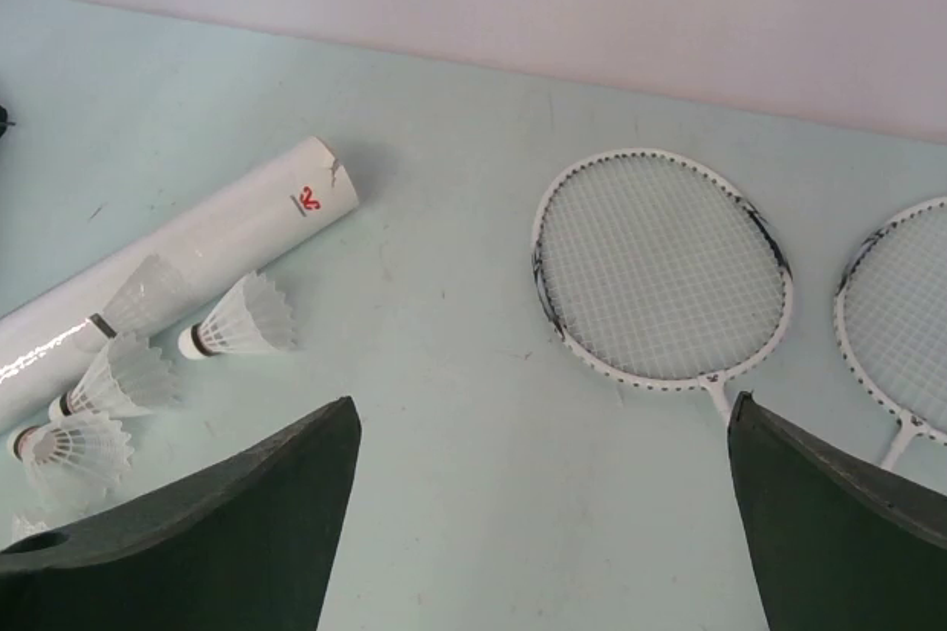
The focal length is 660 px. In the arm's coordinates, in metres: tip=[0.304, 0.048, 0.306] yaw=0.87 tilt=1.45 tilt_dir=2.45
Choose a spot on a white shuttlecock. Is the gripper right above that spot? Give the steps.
White shuttlecock: at (248, 327)
Going straight down, the gripper lands at: (559, 624)
Error right in the image ≈ -0.217 m
Error up in the image ≈ 0.189 m
Image right, in the arm's axes = (cos(yaw), sin(yaw)) = (cos(0.87), sin(0.87)) = (0.645, 0.764)
Image up, in the arm's axes = (-sin(yaw), cos(yaw)) = (-0.764, 0.645)
Move = error right × image right + error up × image up = -0.217 × (0.645, 0.764) + 0.189 × (-0.764, 0.645) = (-0.284, -0.044) m
Target = tip + move = (0.304, 0.048) + (-0.284, -0.044) = (0.020, 0.004) m
Distance to move = √((-0.284)² + (-0.044)²) = 0.287 m
Lined up (within 0.02 m)? 0.287 ≥ 0.02, so no
